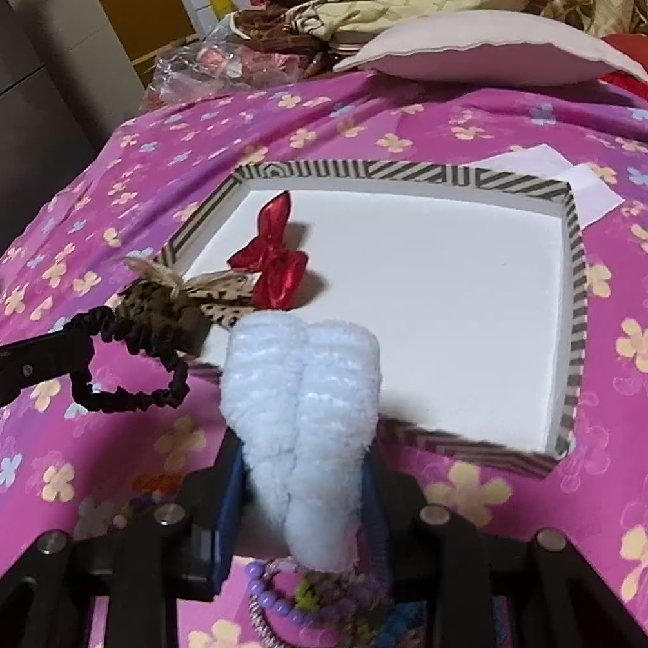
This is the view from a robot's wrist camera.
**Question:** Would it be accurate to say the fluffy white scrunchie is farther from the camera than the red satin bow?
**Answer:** no

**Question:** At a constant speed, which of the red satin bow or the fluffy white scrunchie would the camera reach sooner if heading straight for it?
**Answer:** the fluffy white scrunchie

